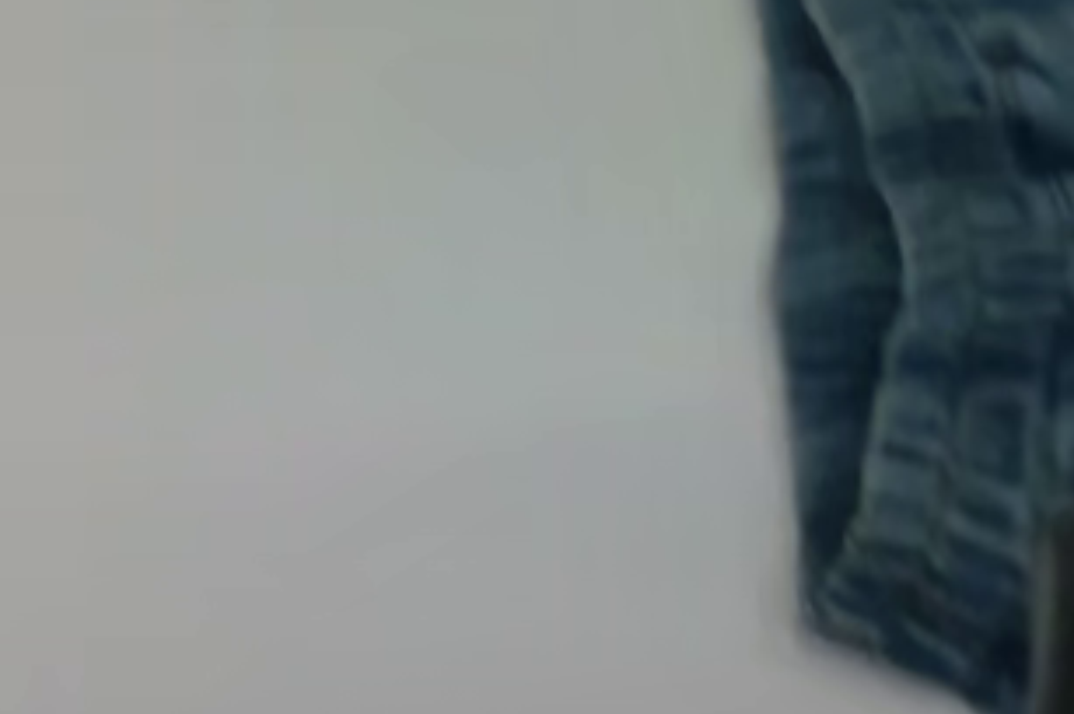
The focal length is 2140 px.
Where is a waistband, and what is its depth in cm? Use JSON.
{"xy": [911, 337], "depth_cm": 49.3}
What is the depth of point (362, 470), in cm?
48.4
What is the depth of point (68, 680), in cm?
45.2
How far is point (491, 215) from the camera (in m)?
0.526
